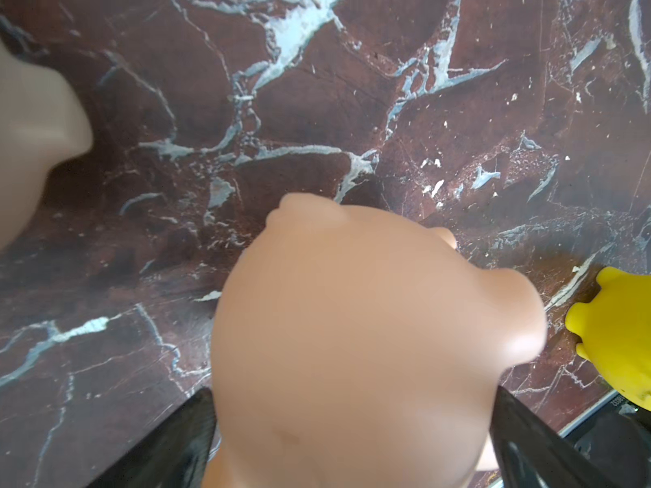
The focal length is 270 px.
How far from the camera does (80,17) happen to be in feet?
0.355

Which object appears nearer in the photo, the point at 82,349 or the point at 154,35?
the point at 154,35

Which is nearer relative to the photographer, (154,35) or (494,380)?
(494,380)

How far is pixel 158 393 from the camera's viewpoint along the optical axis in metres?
0.150

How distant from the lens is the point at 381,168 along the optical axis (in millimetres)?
156

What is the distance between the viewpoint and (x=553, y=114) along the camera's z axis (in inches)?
7.20

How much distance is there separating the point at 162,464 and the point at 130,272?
0.284 feet

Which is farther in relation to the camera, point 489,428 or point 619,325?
point 619,325

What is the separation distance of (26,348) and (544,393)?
1.303ft

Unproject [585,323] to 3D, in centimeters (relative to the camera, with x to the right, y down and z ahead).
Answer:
(24.0, 6.9, 23.2)

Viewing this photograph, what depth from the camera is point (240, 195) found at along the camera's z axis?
13.8cm

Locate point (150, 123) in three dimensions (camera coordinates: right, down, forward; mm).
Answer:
(-72, -47, 121)

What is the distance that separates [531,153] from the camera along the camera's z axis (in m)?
0.186

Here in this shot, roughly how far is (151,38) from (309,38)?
0.065 m

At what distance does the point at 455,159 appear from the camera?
0.168 meters

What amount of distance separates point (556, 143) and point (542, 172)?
0.074 feet

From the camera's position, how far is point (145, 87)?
0.387 feet
